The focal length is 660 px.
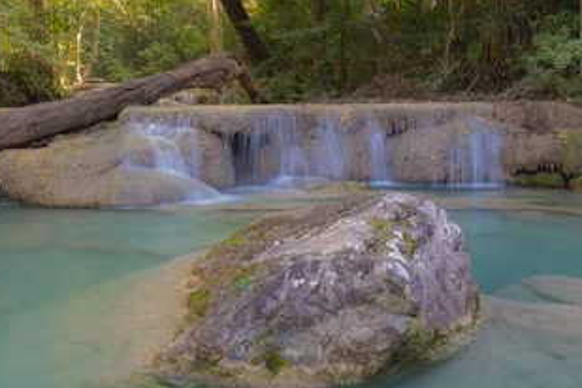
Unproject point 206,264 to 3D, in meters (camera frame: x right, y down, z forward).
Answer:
(-0.57, 0.47, 4.40)

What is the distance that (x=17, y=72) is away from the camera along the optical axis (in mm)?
12801

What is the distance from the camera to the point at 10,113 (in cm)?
831

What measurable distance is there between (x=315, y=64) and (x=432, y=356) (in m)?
13.0

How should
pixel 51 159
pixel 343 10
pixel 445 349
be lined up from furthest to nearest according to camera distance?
1. pixel 343 10
2. pixel 51 159
3. pixel 445 349

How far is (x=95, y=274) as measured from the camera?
192 inches

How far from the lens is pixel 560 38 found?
10057mm

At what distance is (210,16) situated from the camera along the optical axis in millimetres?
23537

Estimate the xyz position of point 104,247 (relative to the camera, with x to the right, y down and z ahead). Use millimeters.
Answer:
(-1665, 484, 5736)

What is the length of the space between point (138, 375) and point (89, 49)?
32.6 m

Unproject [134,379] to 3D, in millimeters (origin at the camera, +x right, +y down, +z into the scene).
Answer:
(-686, 807, 2868)

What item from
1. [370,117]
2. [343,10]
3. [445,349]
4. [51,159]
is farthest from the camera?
[343,10]

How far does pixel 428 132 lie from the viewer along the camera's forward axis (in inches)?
388

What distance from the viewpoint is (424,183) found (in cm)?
984

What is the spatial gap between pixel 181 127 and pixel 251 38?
24.3 ft

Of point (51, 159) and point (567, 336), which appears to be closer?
point (567, 336)

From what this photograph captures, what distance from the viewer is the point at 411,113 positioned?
9899mm

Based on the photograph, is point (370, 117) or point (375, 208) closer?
point (375, 208)

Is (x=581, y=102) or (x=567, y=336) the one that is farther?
(x=581, y=102)

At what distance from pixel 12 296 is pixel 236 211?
339 centimetres

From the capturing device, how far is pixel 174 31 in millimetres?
26931

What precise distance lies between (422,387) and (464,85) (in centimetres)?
1145

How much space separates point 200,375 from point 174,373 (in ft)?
0.42
